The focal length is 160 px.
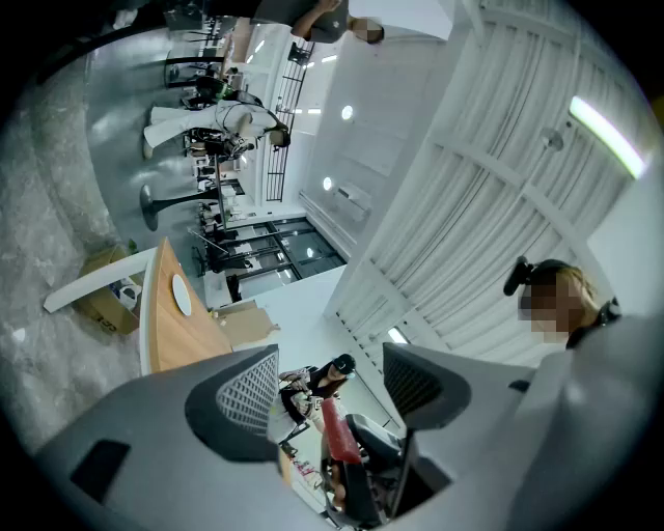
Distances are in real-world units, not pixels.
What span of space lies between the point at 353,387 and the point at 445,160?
4100 mm

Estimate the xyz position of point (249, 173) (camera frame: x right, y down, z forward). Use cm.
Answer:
(-338.4, -386.3, 544.8)

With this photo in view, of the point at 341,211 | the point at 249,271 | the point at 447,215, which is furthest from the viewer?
the point at 341,211

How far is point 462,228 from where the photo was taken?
4.298 feet

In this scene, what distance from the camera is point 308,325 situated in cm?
348.3

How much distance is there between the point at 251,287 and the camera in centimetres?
399.8

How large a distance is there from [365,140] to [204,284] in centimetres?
649.8

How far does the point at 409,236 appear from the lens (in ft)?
6.052

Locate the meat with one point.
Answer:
(335, 427)

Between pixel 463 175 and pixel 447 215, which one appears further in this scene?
pixel 447 215

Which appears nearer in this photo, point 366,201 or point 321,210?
point 366,201

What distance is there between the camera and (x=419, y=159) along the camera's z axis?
1.294 m

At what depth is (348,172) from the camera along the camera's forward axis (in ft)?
18.057

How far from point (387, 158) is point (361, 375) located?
615.2 centimetres

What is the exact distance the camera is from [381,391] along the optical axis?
2762 mm

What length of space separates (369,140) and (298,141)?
2.743 meters

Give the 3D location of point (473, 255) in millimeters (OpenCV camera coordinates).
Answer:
(1444, -122, 1280)

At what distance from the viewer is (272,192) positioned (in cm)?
615.8
